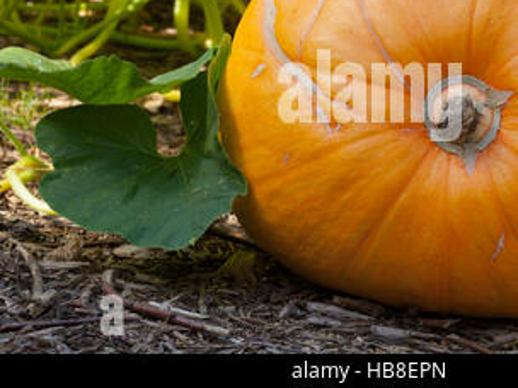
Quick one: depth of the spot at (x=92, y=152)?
~1.27 meters.

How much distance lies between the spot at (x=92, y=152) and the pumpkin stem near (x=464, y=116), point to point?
~0.33 meters.

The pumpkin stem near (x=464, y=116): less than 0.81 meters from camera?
No.

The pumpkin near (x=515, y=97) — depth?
~1.18 meters.

